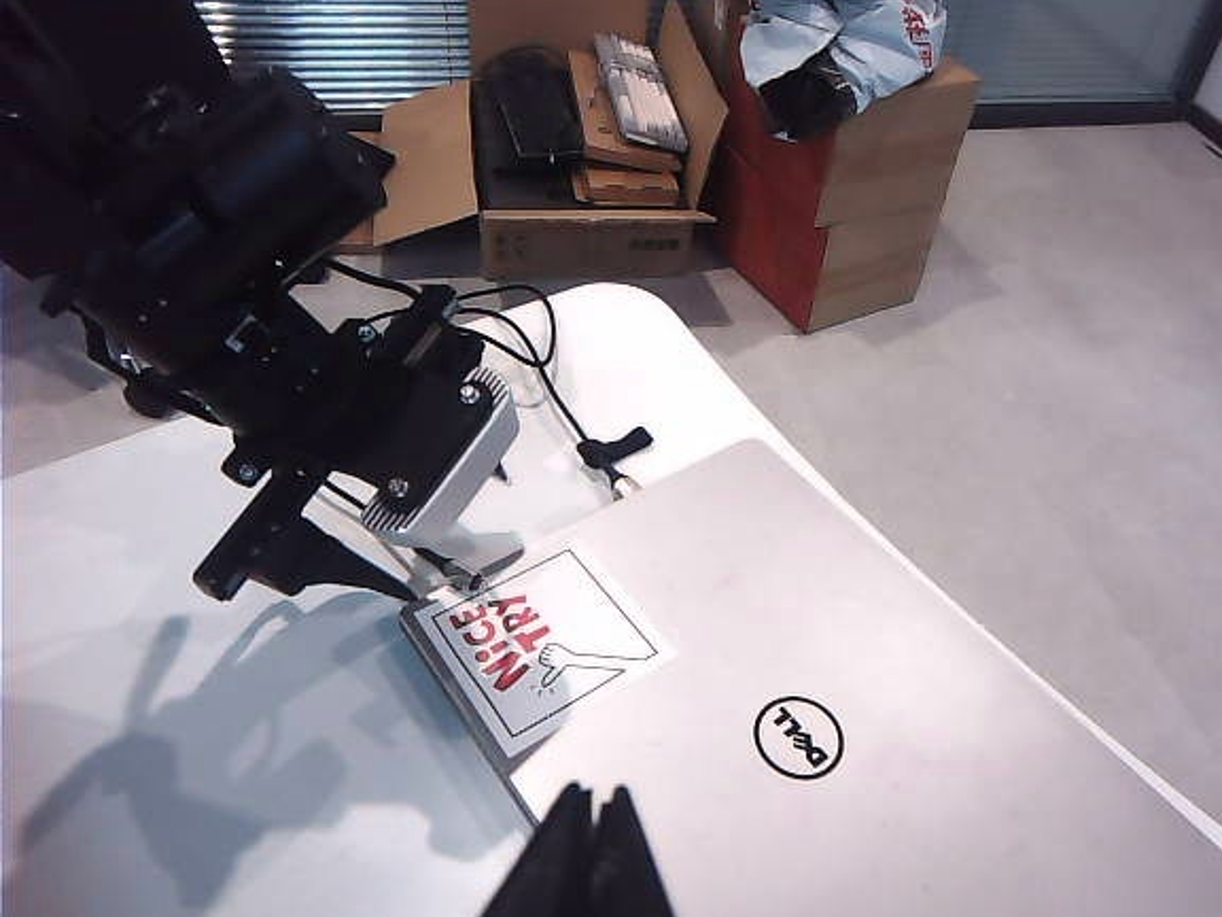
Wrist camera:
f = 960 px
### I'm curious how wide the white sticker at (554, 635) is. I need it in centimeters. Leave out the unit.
8.9

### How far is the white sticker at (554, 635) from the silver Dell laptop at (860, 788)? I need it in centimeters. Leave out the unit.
15.4

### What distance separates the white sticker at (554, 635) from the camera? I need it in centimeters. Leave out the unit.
45.6

